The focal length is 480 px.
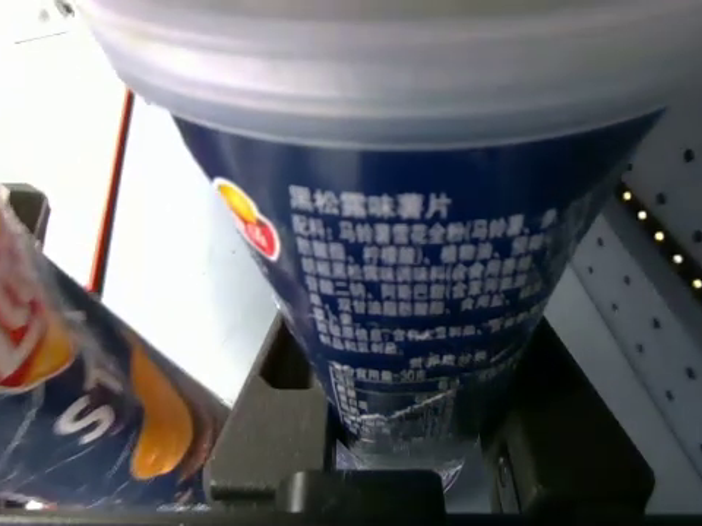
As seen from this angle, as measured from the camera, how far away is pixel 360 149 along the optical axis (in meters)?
0.039

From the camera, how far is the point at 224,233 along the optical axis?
0.326 m

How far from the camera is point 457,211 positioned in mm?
44

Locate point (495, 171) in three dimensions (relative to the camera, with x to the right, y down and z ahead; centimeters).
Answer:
(1.2, -0.8, 4.0)

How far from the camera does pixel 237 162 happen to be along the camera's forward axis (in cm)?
4.4

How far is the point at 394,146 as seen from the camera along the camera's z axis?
3.9 cm

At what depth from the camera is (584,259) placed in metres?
0.269

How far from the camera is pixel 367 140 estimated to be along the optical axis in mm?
38

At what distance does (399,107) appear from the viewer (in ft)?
0.120

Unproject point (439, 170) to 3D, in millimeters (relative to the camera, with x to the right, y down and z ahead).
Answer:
(7, -8, 40)

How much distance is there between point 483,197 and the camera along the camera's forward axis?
1.67 inches
